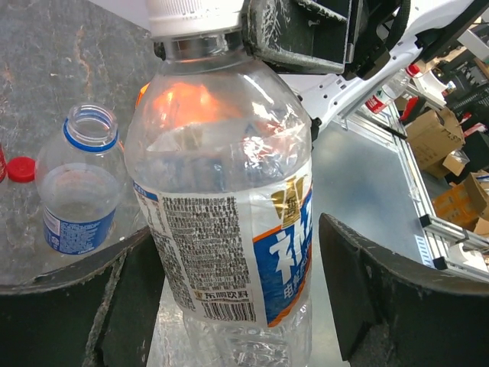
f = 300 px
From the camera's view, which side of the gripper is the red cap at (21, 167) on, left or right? Left
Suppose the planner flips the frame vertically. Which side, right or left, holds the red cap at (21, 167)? Left
